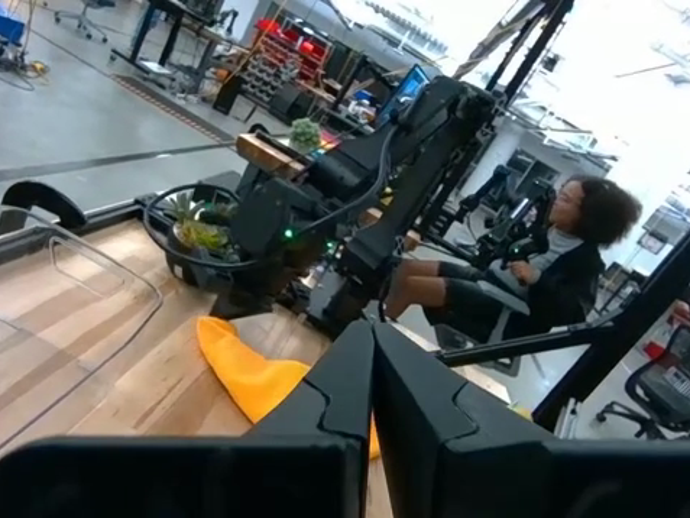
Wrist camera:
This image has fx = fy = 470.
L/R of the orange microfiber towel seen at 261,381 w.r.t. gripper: Left
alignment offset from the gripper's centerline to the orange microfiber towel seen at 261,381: Left: 9 centimeters, down: 24 centimeters
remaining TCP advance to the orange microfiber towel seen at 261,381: 35 centimeters
